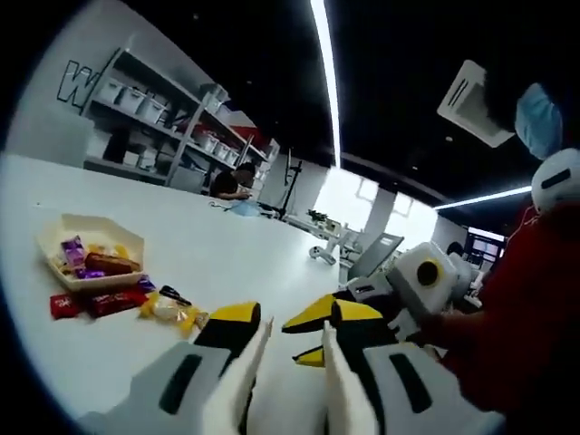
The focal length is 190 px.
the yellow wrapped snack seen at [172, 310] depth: 17 cm
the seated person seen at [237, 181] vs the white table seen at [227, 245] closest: the white table
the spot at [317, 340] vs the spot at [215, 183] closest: the spot at [317, 340]
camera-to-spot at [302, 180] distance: 576 cm
